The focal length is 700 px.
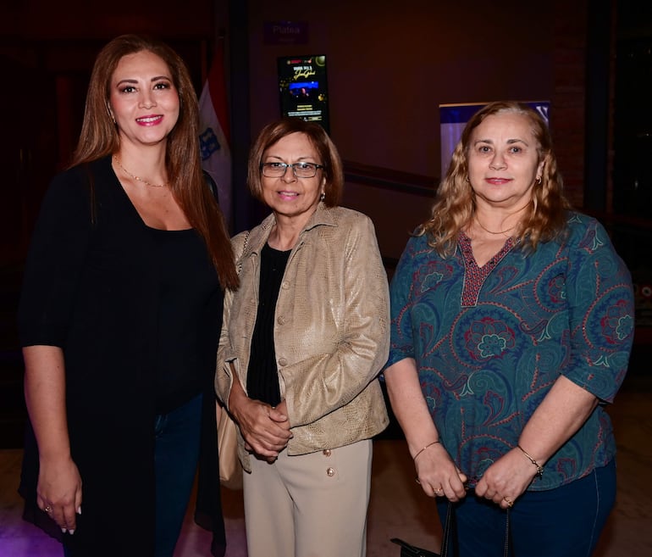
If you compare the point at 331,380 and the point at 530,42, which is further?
the point at 530,42

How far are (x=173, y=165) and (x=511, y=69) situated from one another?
5.67 meters

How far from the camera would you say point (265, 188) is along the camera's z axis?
2.05 m

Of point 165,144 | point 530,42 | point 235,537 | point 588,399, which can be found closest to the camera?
point 588,399

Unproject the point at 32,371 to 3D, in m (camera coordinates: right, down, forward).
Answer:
(-0.69, 0.22, 1.64)

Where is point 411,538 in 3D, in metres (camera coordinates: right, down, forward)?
(0.39, 1.20, 3.23)

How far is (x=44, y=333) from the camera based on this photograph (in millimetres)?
1631

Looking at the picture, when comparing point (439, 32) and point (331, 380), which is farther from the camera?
point (439, 32)

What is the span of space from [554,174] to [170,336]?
1081 millimetres

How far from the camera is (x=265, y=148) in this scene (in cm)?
206

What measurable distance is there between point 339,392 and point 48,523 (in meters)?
0.80

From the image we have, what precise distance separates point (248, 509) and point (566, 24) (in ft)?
20.7

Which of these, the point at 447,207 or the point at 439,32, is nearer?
the point at 447,207

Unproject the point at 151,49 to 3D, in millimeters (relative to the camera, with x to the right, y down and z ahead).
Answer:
(-471, -619, 1893)

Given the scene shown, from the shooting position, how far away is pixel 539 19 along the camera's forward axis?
271 inches

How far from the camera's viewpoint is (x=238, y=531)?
329 centimetres

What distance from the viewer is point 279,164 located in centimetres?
203

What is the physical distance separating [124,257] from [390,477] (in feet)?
8.52

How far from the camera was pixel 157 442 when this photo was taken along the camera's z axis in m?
1.95

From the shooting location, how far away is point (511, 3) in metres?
6.87

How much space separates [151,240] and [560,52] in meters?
6.19

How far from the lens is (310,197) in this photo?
6.68ft

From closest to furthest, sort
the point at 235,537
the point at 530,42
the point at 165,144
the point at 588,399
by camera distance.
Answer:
the point at 588,399, the point at 165,144, the point at 235,537, the point at 530,42
